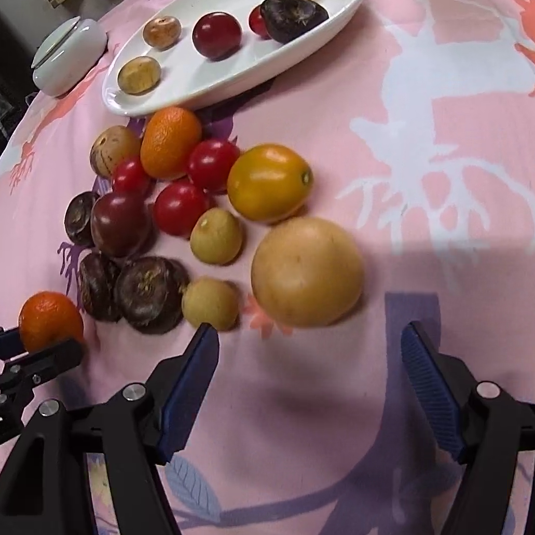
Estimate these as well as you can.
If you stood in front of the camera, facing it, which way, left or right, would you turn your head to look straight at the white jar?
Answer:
Right.
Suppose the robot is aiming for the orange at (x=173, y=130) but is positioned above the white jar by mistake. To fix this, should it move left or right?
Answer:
Right.
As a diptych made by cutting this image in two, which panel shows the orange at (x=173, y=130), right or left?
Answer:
Left.
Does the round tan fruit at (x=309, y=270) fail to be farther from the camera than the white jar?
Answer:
Yes.
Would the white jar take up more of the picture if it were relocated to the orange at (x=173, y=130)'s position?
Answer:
Yes.
